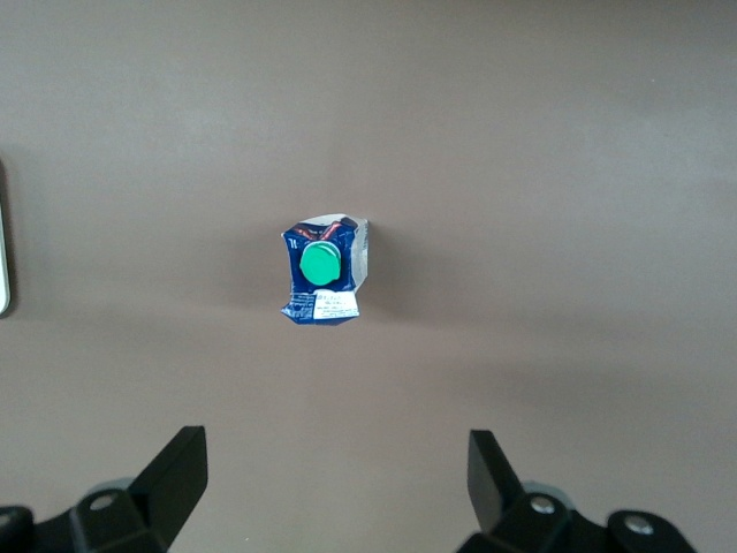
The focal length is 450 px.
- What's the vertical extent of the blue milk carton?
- 20.2 cm
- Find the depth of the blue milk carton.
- 34.4 cm
